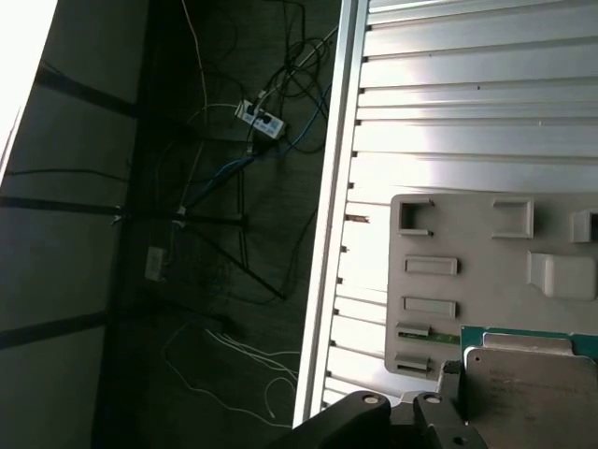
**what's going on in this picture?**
a black gripper is near a metal-topped green chip and a grey plate with raised holders on a ribbed silver table, with cables and a power strip on the dark floor beside it.

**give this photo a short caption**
robot gripper above a metal worktable

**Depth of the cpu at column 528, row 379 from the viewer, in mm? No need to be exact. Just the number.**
134

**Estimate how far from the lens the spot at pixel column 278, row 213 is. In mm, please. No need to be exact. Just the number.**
1139

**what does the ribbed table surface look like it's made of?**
metal, probably aluminium

